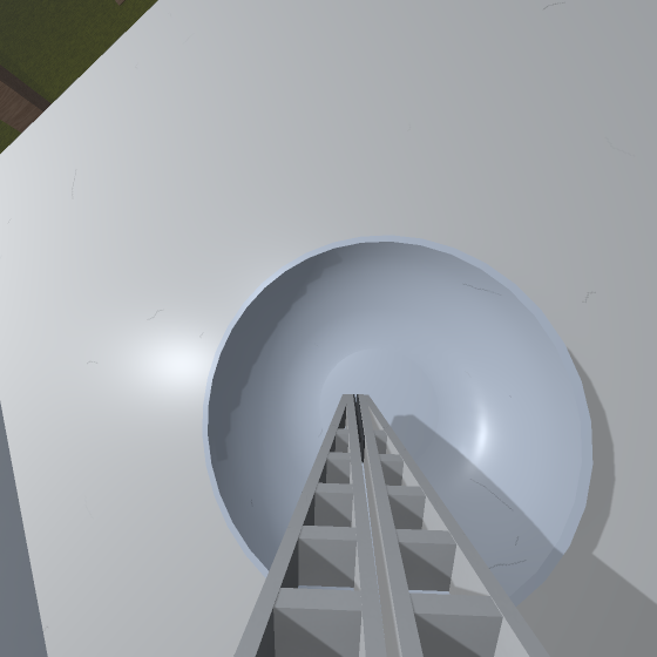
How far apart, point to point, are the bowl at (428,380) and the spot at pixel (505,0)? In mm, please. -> approx. 230mm
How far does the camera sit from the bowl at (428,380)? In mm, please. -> approx. 153mm
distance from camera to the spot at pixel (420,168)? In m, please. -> approx. 0.180m
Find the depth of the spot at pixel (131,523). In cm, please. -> approx. 19.3cm
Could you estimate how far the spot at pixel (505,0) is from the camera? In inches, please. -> approx. 7.2in
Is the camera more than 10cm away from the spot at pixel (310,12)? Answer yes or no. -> yes
